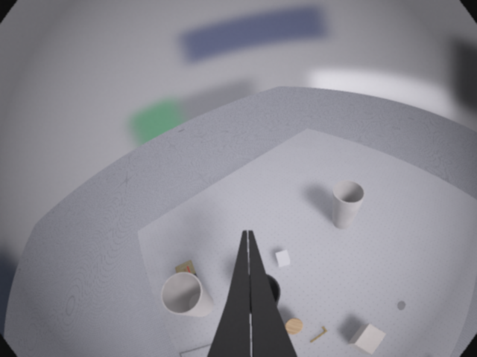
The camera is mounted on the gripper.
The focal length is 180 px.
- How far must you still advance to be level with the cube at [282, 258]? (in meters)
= 0.195
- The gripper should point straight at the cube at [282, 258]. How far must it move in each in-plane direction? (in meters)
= right 0.087; down 0.198
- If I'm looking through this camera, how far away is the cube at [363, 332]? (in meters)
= 0.162
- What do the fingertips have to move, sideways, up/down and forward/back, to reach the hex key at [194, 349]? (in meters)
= left 0.099; down 0.340; forward 0.027
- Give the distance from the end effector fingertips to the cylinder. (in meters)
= 0.260
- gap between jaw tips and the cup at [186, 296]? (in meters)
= 0.342
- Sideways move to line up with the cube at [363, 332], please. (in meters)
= right 0.206
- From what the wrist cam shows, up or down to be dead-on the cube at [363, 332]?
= down
